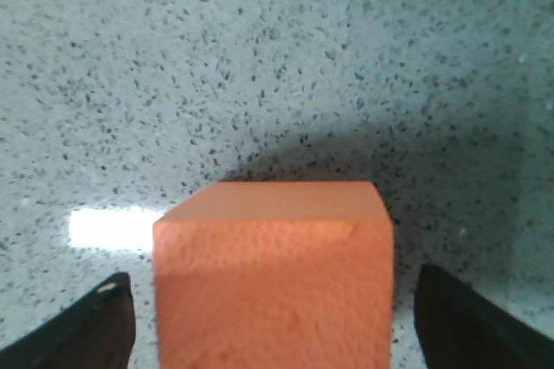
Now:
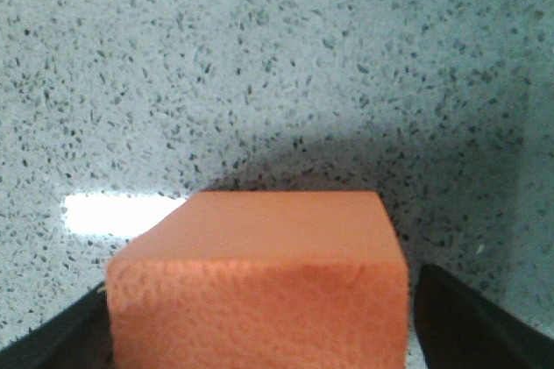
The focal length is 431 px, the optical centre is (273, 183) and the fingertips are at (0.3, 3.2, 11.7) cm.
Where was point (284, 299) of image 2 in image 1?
[293, 252]
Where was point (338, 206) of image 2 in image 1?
[338, 190]
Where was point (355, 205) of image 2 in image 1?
[352, 189]
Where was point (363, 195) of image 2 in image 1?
[359, 183]
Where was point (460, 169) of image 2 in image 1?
[443, 162]
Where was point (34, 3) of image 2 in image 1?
[81, 21]
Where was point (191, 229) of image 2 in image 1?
[216, 203]
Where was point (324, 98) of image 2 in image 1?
[326, 101]
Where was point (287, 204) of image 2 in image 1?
[294, 189]
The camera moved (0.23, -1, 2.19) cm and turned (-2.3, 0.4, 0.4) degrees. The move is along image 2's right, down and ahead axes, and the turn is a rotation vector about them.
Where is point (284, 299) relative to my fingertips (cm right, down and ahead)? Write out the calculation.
Match in image 1: (293, 252)
Lens distortion: small
Corrected for the turn = (293, 252) rotated by (2.3, -0.4, -0.4) degrees = (290, 234)
Shift in y = 234 − 299 = -65 px
Pixels from centre = 234 − 183 = 51 px
Depth = (focal length × move down − pixels from centre × move ahead) ÷ shift = (431 × (-1) − 51 × 2.19) ÷ (-65) = (-431 − 111.69) ÷ (-65) = -542.69 ÷ (-65) = 8.3 cm
Right of the camera = (x − centre x) × depth ÷ focal length = (284 − 273) × 8.3 ÷ 431 = 0.2 cm
Down from the camera = (y − centre y) × depth ÷ focal length = (299 − 183) × 8.3 ÷ 431 = 2.2 cm
Offset = (right, down, depth) − fingertips = (0.2, 2.2, 8.3) − (0.3, 3.2, 11.7) = (-0.1, -1.0, -3.4) cm
Is that point where the fingertips would close? no
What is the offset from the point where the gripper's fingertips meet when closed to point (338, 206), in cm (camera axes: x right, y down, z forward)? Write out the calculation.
Match in image 1: (338, 190)
Lens distortion: small
Corrected for the turn = (338, 190) rotated by (2.3, -0.4, -0.4) degrees = (335, 172)
Shift in y = 172 − 206 = -34 px
Pixels from centre = 172 − 183 = -11 px
Depth = (focal length × move down − pixels from centre × move ahead) ÷ shift = (431 × (-1) − (-11) × 2.19) ÷ (-34) = (-431 − (-24.09)) ÷ (-34) = -406.91 ÷ (-34) = 12.0 cm
Right of the camera = (x − centre x) × depth ÷ focal length = (338 − 273) × 12.0 ÷ 431 = 1.8 cm
Down from the camera = (y − centre y) × depth ÷ focal length = (206 − 183) × 12.0 ÷ 431 = 0.6 cm
Offset = (right, down, depth) − fingertips = (1.8, 0.6, 12.0) − (0.3, 3.2, 11.7) = (1.5, -2.6, 0.3) cm
Is that point where the fingertips would close? no
